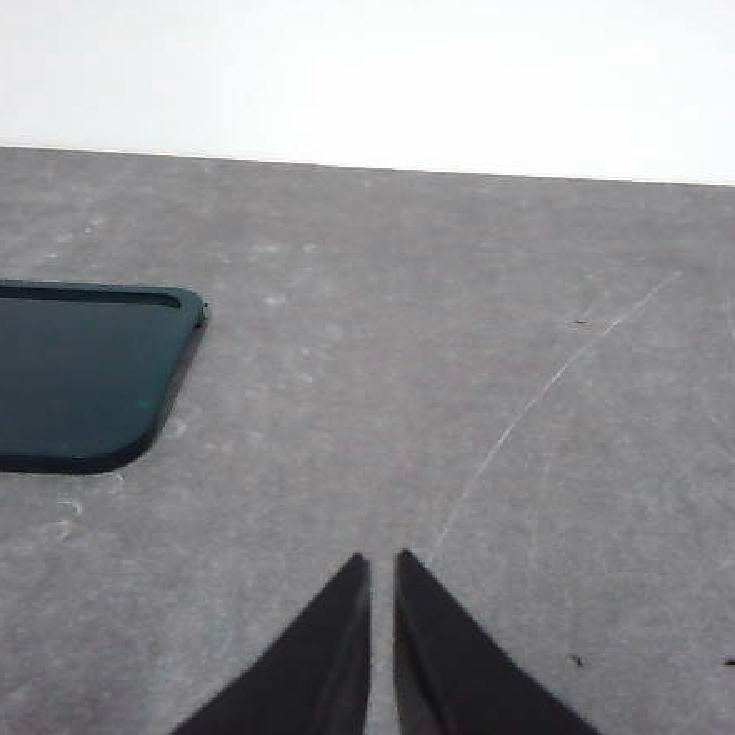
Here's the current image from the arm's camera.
How far to the side of the end effector does the black tray at pixel (0, 369) lie?
Looks like 7.2 inches to the left.
How far past the fingertips, in the pointing direction, is the black tray at pixel (0, 369)?
About 9.5 inches.
